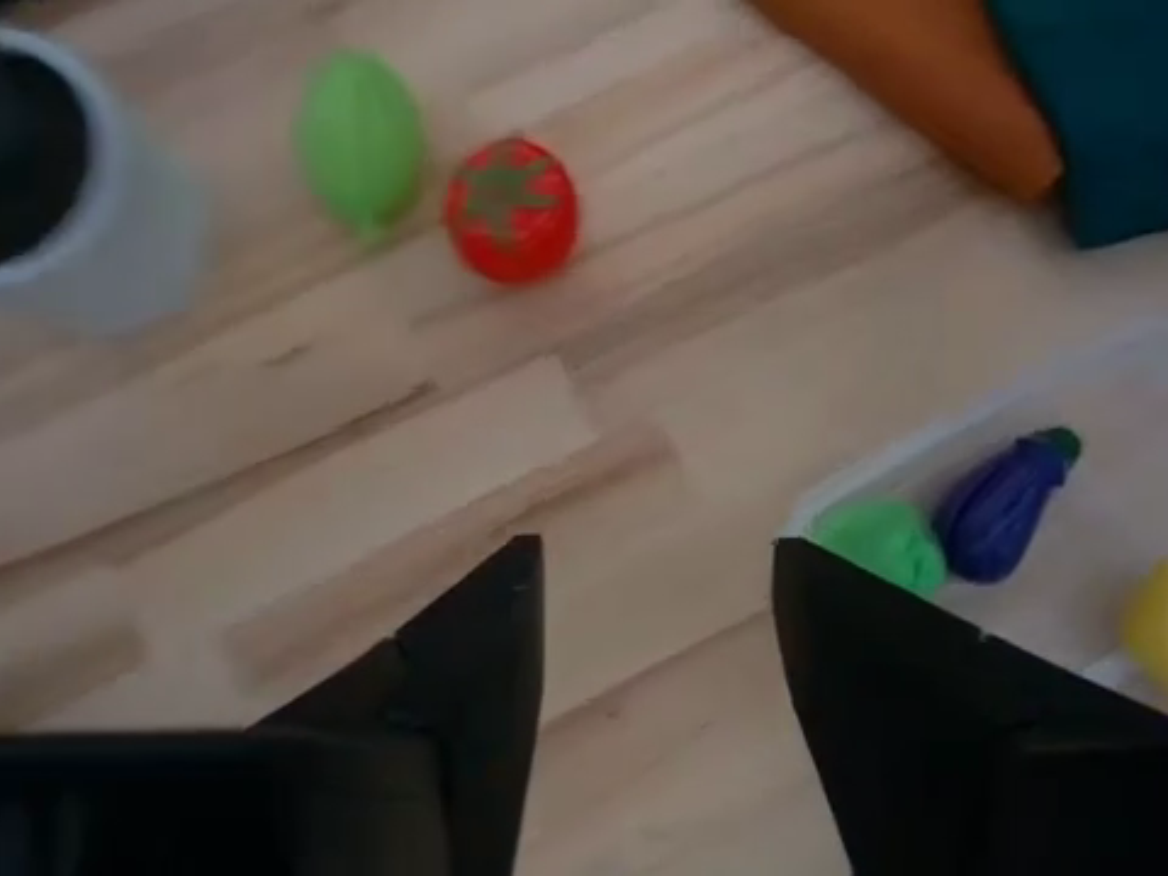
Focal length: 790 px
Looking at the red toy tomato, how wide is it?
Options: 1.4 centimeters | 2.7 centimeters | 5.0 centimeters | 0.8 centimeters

5.0 centimeters

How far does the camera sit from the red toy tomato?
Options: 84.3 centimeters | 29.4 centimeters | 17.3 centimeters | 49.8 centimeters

29.4 centimeters

